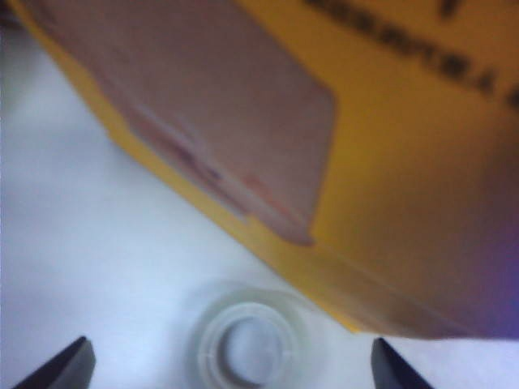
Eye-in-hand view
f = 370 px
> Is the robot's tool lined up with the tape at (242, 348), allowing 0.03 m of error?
No
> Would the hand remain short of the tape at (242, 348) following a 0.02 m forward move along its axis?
Yes
